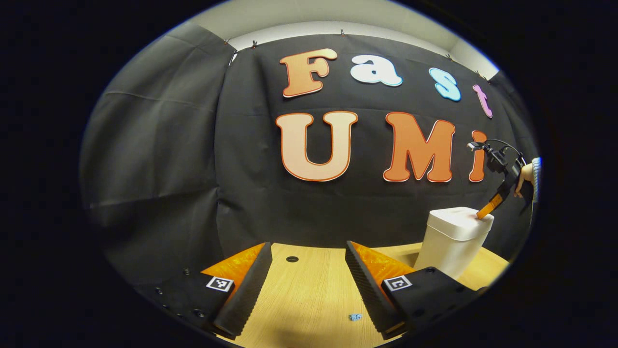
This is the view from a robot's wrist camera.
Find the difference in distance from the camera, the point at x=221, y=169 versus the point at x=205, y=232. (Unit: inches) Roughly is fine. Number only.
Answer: 4
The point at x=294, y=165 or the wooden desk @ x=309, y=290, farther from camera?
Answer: point at x=294, y=165
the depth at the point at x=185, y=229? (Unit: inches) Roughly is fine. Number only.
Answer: 16
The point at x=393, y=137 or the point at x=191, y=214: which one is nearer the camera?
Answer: point at x=191, y=214
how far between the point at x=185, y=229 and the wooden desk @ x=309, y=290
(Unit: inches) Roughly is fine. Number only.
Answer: 19
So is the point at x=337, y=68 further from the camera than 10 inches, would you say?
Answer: yep
